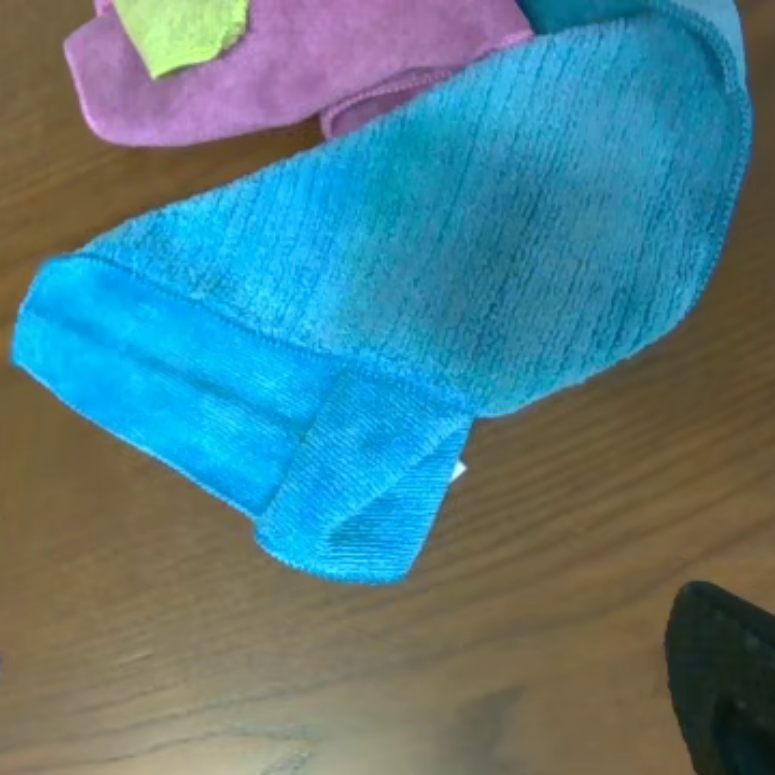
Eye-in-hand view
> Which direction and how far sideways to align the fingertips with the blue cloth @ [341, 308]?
right: 7 mm
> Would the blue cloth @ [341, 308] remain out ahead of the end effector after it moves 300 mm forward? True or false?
false
